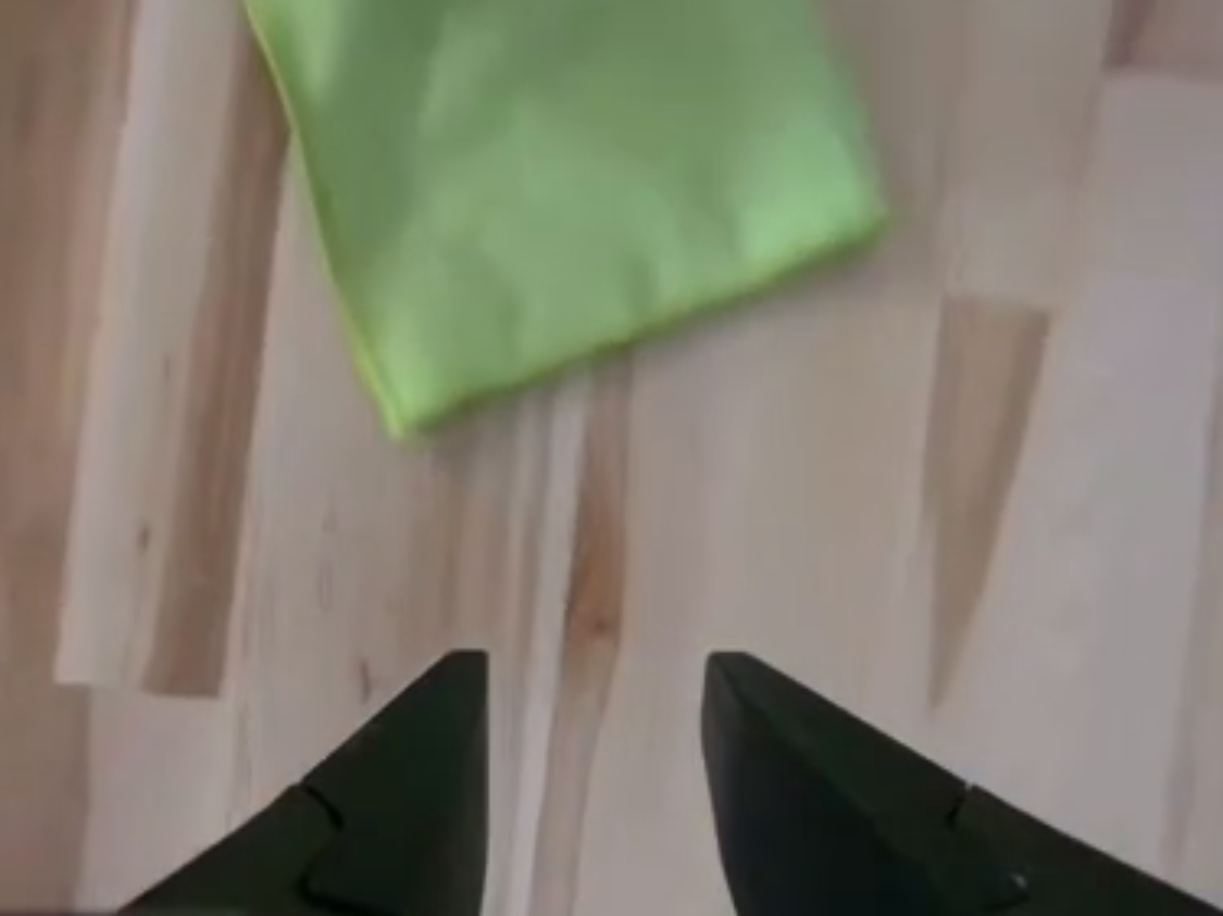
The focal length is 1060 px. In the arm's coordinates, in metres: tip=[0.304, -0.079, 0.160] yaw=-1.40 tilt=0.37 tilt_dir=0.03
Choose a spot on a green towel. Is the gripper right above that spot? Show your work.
Green towel: pixel (569, 105)
Where the gripper would land: (521, 605)
Error right in the picture ≈ 0.013 m
Error up in the picture ≈ 0.136 m
Picture right, in the arm's axes = (cos(yaw), sin(yaw)) = (cos(-1.40), sin(-1.40)) = (0.170, -0.985)
Picture up, in the arm's axes = (-sin(yaw), cos(yaw)) = (0.985, 0.170)
Move = error right * picture right + error up * picture up = 0.013 * (0.170, -0.985) + 0.136 * (0.985, 0.170) = (0.136, 0.010) m
New position = tip + move = (0.304, -0.079) + (0.136, 0.010) = (0.440, -0.069) m
Length of the move = sqrt(0.136^2 + 0.010^2) = 0.136 m
Lined up (within 0.02 m)? 0.136 >= 0.02, so no
